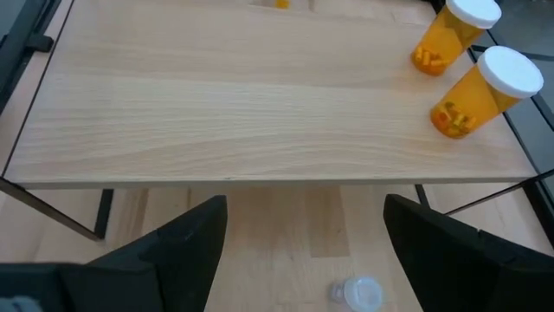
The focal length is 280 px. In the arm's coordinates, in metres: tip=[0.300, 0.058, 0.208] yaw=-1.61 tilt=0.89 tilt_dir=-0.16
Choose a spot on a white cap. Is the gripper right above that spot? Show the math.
White cap: pixel (511, 73)
Going straight down, the gripper lands at: (257, 275)
Offset right in the image ~ 0.153 m
Offset up in the image ~ 0.106 m
Image right, in the arm's axes = (cos(yaw), sin(yaw)) = (cos(-1.61), sin(-1.61)) = (-0.039, -0.999)
Image up, in the arm's axes = (-sin(yaw), cos(yaw)) = (0.999, -0.039)
Move = offset right * image right + offset up * image up = 0.153 * (-0.039, -0.999) + 0.106 * (0.999, -0.039) = (0.100, -0.157) m
New position = tip + move = (0.300, 0.058) + (0.100, -0.157) = (0.400, -0.099) m
Distance to move = sqrt(0.100**2 + (-0.157)**2) = 0.186 m
Lined up (within 0.02 m)? 0.186 >= 0.02, so no
